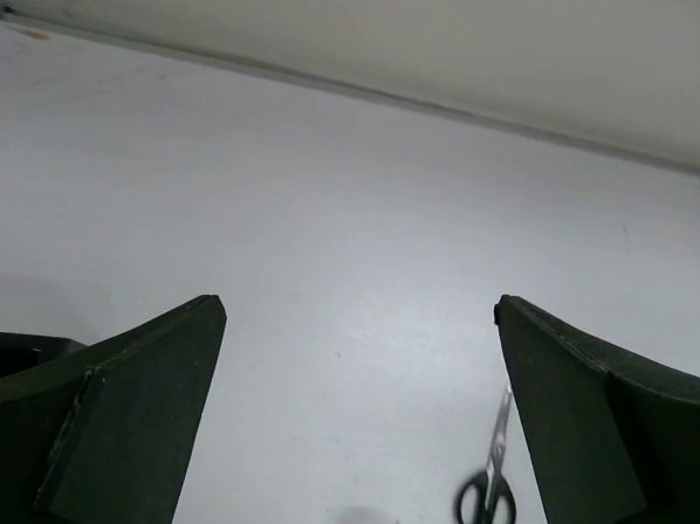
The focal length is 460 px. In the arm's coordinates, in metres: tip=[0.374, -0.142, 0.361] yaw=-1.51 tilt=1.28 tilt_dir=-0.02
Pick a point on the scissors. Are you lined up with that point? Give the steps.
Scissors: at (491, 487)
Going straight down, the gripper lands at: (290, 396)
Error right in the picture: about 0.211 m
Error up in the picture: about -0.089 m
Picture right, in the arm's axes = (cos(yaw), sin(yaw)) = (cos(-1.51), sin(-1.51)) = (0.061, -0.998)
Picture up, in the arm's axes = (-sin(yaw), cos(yaw)) = (0.998, 0.061)
Move = error right * picture right + error up * picture up = 0.211 * (0.061, -0.998) + (-0.089) * (0.998, 0.061) = (-0.076, -0.216) m
Goal = tip + move = (0.374, -0.142) + (-0.076, -0.216) = (0.298, -0.358) m
Distance to move = sqrt((-0.076)^2 + (-0.216)^2) = 0.229 m
Lined up (within 0.02 m)? 0.229 >= 0.02, so no
